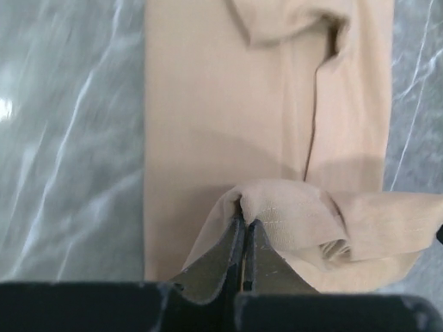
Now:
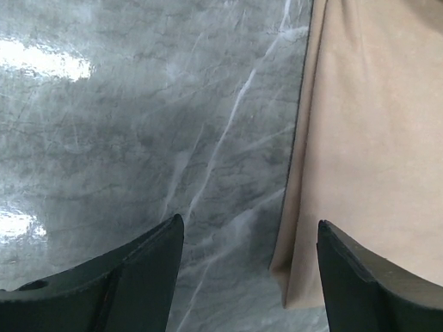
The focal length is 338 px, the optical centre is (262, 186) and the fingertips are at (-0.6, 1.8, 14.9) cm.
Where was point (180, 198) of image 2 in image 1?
[32, 185]
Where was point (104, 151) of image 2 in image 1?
out of view
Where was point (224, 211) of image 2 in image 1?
[80, 195]
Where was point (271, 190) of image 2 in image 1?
[125, 173]
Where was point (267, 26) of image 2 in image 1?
[98, 36]
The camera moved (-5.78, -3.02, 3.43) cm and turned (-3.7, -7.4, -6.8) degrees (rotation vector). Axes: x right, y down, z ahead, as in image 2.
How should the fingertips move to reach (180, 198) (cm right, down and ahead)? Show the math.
Same point in image 1: (32, 185)
Lens distortion: small
With the camera's turn undone = (32, 185) rotated by (3.7, 7.4, 6.8) degrees = (93, 141)
Shift in x = 93 - 180 = -87 px
Pixels from centre = 93 - 262 = -169 px
Depth = (focal length * move right - pixels from centre * move ahead) / shift = (338 * (-5.78) - (-169) * 3.43) / (-87) = (-1953.64 - (-579.67)) / (-87) = -1373.97 / (-87) = 15.8 cm
Right of the camera = (x - centre x) * depth / focal length = (180 - 262) * 15.8 / 338 = -3.8 cm
Down from the camera = (y - centre y) * depth / focal length = (198 - 186) * 15.8 / 338 = 0.6 cm
From the fingertips = (right, down, depth) - fingertips = (-3.8, 0.6, 15.8) - (-0.6, 1.8, 14.9) = (-3.2, -1.2, 0.9) cm
Between the fingers? maybe
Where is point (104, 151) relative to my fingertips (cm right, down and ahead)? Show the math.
Same point in image 1: out of view, so can't triangulate
Depth by eye ~ 13.4 cm
Right of the camera = (x - centre x) * depth / focal length = (104 - 262) * 13.4 / 338 = -6.3 cm
Down from the camera = (y - centre y) * depth / focal length = (151 - 186) * 13.4 / 338 = -1.4 cm
From the fingertips = (right, down, depth) - fingertips = (-6.3, -1.4, 13.4) - (-0.6, 1.8, 14.9) = (-5.7, -3.2, -1.5) cm
Between the fingers? no
